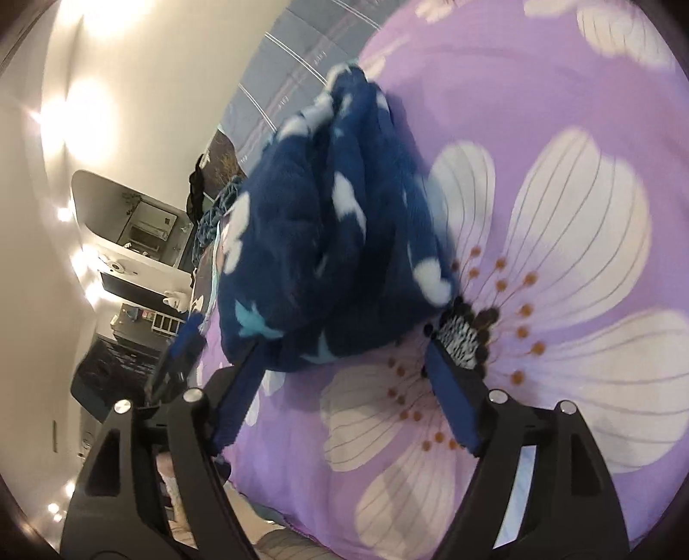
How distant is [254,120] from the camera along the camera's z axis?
1049 millimetres

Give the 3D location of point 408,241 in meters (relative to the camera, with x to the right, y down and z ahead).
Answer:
(0.034, -0.017, 0.135)

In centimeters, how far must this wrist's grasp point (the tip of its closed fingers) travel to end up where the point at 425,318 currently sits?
4.5

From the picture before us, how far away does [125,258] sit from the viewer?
253.5 centimetres

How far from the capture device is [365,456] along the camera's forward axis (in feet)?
0.464

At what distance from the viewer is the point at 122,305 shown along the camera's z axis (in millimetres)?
3370

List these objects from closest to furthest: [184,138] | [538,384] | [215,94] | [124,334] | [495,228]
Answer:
[538,384] → [495,228] → [215,94] → [184,138] → [124,334]

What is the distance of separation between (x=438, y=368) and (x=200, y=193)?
180.6 centimetres

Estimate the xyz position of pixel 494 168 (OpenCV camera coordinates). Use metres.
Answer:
(0.089, -0.062, 0.130)

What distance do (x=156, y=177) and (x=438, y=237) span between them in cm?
225.5

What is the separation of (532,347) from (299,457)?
20.7 cm

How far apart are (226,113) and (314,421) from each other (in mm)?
1484

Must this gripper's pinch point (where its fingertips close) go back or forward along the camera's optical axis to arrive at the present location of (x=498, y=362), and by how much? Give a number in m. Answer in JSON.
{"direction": "back", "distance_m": 0.028}

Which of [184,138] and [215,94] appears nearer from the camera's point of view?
[215,94]

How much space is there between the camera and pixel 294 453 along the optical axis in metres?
0.200

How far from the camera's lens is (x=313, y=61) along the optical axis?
2.639 feet

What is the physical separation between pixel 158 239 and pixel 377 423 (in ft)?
15.260

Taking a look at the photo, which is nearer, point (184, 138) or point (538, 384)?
point (538, 384)

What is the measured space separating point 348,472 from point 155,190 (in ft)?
7.856

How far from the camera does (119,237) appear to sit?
114.44 inches

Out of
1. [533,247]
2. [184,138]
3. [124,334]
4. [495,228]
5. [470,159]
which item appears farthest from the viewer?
[124,334]

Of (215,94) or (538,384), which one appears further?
(215,94)

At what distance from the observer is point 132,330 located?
11.299ft

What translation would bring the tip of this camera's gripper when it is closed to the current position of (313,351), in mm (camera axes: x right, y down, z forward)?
(-25, 22, 60)

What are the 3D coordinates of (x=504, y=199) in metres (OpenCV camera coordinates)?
(0.088, -0.041, 0.122)

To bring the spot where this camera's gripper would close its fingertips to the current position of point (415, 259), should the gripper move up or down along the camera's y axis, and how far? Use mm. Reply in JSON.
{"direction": "up", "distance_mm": 44}

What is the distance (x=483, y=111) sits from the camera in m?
0.138
